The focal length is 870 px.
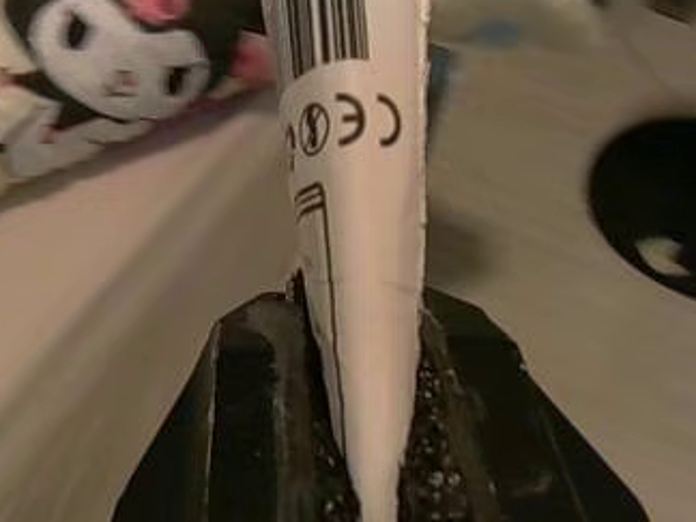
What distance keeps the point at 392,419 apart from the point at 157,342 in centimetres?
44.9

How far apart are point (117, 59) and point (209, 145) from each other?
0.086 m

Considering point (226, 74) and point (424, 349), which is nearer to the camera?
point (424, 349)

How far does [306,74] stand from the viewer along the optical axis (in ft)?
0.286

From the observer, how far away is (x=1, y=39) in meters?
0.452

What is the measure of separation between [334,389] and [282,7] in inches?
1.72

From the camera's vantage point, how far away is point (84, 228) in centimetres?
48.0

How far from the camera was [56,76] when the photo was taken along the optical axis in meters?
0.455

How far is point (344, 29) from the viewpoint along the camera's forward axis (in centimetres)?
8.7

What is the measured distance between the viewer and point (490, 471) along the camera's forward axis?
6.6cm

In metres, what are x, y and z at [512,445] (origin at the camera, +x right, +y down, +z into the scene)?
(0.012, 0.014, 0.068)

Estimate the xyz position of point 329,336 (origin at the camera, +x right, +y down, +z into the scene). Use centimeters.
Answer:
(-0.2, 0.6, 7.4)

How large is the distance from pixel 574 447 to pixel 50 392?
41.0 cm

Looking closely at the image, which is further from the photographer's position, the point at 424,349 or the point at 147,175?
the point at 147,175

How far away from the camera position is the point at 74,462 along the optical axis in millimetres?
474

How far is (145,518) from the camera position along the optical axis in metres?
0.062

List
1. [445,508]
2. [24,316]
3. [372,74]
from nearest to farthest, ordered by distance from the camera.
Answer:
1. [445,508]
2. [372,74]
3. [24,316]
